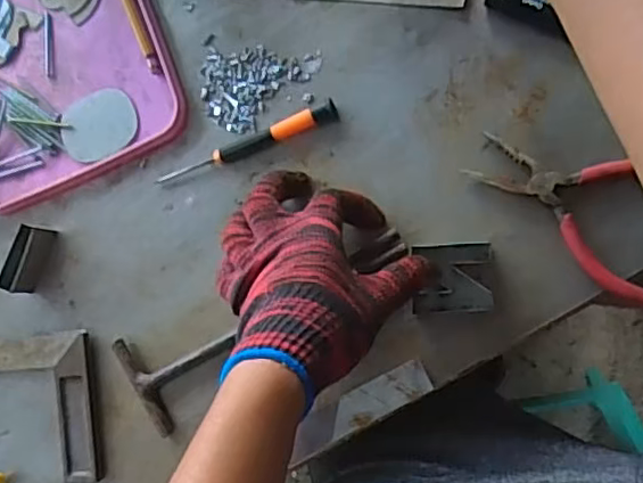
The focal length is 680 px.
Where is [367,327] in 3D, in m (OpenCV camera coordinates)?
(0.027, 0.051, 0.400)

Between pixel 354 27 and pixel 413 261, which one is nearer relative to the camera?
pixel 413 261

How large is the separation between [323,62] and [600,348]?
88.0 cm

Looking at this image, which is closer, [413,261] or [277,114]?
[413,261]

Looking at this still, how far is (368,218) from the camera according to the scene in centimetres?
47.8

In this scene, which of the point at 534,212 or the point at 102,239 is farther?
the point at 102,239

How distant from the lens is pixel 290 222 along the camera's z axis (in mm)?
442

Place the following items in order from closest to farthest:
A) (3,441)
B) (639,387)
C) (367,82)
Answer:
1. (367,82)
2. (3,441)
3. (639,387)

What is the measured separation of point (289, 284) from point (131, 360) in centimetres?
18.6

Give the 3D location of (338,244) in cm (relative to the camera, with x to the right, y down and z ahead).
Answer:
(1.1, 0.2, 43.5)

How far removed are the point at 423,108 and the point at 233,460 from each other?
277mm

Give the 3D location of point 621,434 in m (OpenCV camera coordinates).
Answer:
(0.405, 0.260, 0.897)

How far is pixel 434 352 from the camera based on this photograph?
0.47m

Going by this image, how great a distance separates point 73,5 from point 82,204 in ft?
0.51

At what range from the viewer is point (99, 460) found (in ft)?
1.70

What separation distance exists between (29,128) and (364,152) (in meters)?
0.26

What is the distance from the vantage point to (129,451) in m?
0.52

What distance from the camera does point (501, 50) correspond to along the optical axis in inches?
18.62

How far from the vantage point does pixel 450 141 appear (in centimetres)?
47.7

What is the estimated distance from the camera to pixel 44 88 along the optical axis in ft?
1.77

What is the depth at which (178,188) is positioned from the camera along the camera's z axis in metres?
0.52

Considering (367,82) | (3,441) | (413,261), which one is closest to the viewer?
(413,261)

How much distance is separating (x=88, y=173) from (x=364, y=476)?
0.31 meters
